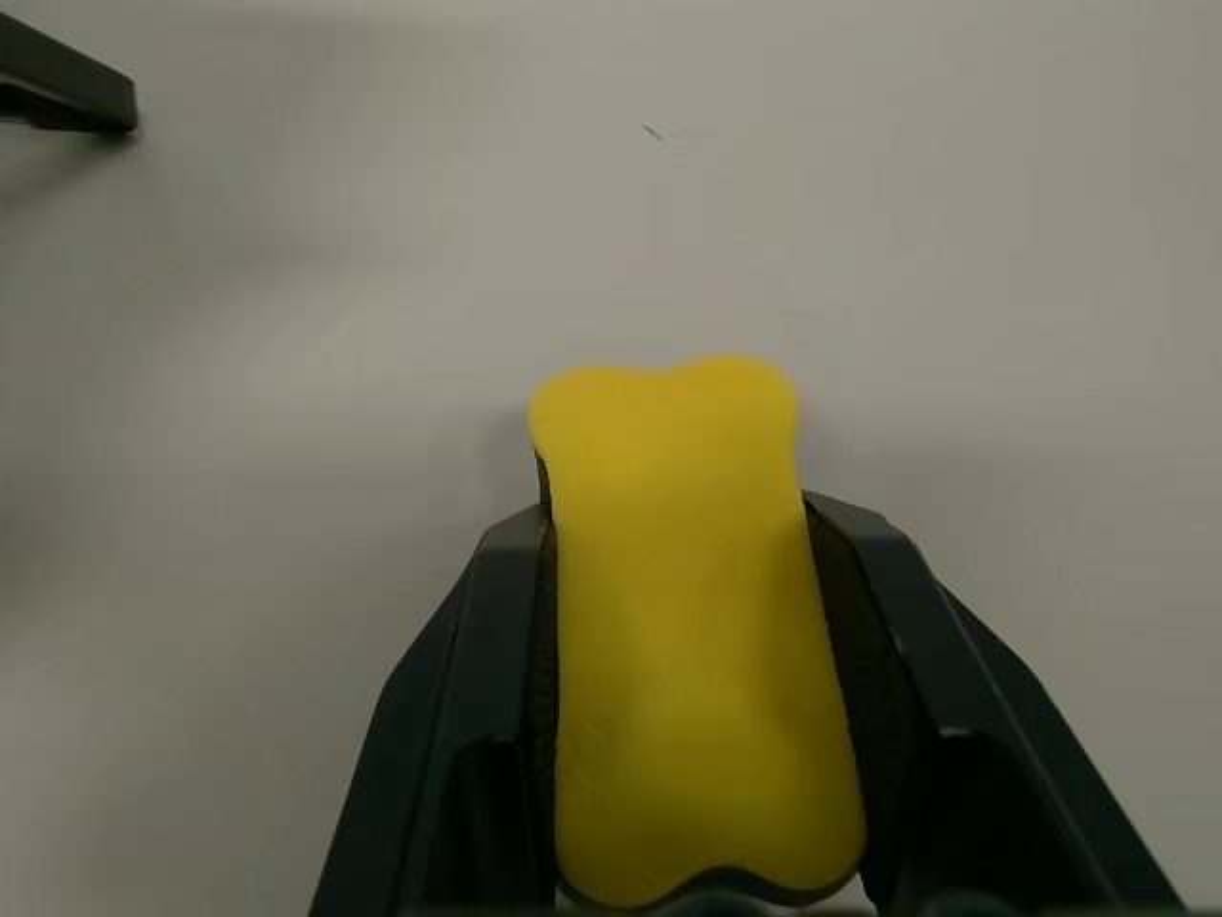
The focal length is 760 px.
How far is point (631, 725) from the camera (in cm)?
7.8
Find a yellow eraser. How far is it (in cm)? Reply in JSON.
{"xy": [688, 652], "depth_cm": 8.2}
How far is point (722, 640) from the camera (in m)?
0.08
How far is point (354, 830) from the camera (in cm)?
5.7
